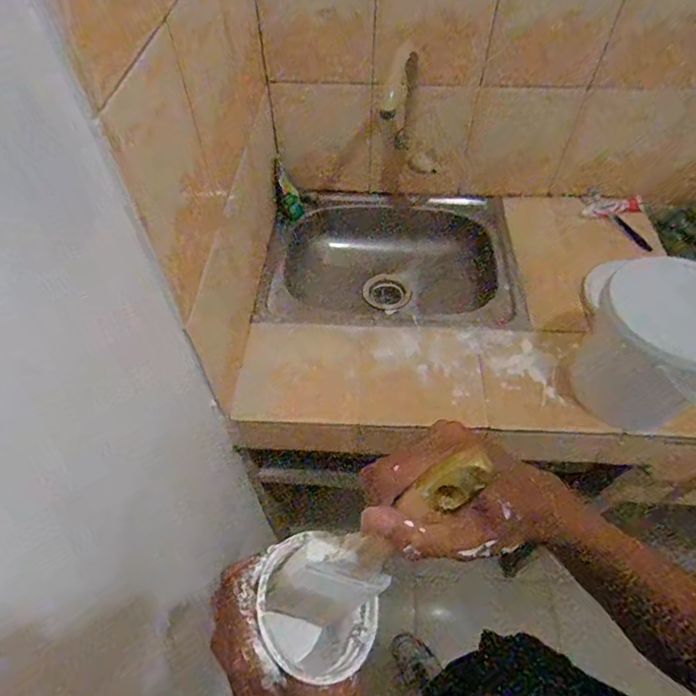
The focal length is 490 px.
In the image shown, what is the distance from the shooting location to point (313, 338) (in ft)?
2.796

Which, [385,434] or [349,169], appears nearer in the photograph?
[385,434]

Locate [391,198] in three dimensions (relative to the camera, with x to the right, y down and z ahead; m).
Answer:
(0.096, -0.329, 1.066)

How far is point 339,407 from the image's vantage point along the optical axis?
2.499 feet

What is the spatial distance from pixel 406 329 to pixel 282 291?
261 millimetres

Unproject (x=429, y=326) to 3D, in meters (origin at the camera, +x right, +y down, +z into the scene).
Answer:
(0.141, -0.038, 0.842)

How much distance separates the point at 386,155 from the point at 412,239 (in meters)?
0.184

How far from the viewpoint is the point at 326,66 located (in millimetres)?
940

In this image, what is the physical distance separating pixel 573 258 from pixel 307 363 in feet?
2.175

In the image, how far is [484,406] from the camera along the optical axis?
762 millimetres

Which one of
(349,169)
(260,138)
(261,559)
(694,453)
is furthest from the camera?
(349,169)

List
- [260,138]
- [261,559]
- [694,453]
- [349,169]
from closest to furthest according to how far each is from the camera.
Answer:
[261,559] → [694,453] → [260,138] → [349,169]

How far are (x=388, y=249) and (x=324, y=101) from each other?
0.330 meters

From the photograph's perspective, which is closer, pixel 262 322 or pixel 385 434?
pixel 385 434

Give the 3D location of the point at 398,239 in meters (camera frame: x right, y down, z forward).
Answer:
(0.112, -0.241, 1.082)

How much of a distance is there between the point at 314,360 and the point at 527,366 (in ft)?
1.159

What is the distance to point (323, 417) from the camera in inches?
29.69

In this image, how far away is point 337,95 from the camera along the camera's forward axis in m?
0.974

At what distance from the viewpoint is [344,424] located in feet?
2.465

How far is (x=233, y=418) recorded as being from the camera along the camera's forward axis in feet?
2.436

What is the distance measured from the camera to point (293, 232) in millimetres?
1048

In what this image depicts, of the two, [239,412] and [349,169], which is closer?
[239,412]

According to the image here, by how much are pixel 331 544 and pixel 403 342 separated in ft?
1.824
